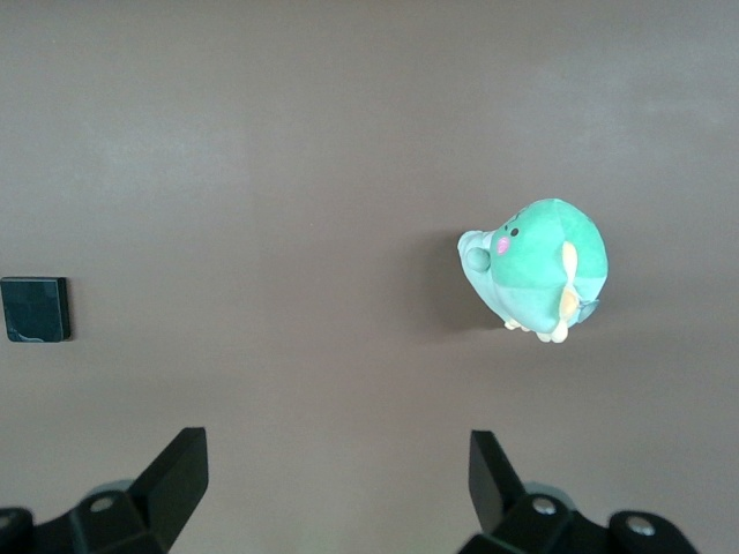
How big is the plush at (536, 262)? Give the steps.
Actual span ≈ 11.9 cm
Edges: (515, 214), (567, 334)
Span in the image = √((567 − 515)² + (334 − 214)²) = 131 px
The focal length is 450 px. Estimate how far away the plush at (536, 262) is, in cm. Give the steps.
Depth = focal length × actual span ÷ span in the image = 450 × 11.9 ÷ 131 = 40.9 cm
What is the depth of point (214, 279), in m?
0.57
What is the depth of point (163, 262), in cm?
56.9
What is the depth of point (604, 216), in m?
0.56
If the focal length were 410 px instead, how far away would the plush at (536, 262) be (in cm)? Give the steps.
Depth = focal length × actual span ÷ span in the image = 410 × 11.9 ÷ 131 = 37.2 cm
